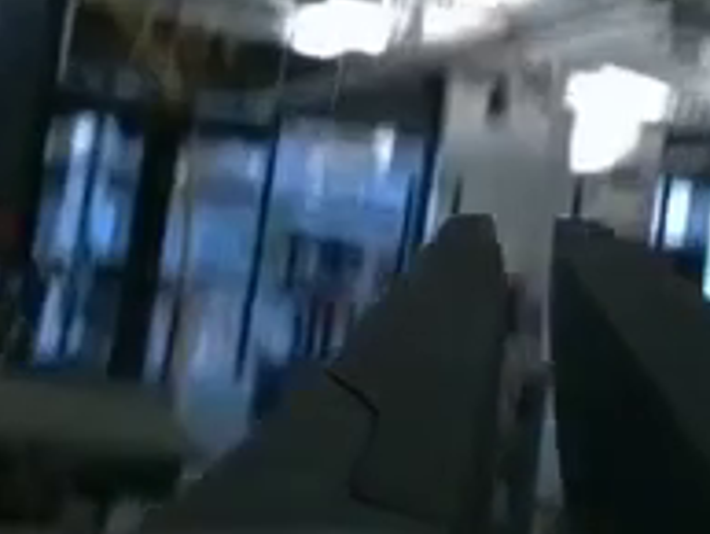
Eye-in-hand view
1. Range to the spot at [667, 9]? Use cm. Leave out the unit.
536.8
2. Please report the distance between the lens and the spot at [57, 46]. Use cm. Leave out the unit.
111.0
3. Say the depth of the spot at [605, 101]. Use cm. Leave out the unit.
548.2
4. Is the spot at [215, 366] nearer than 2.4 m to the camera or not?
No.
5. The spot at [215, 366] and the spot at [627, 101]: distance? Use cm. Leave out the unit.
224.6
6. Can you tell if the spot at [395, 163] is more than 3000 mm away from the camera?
Yes.
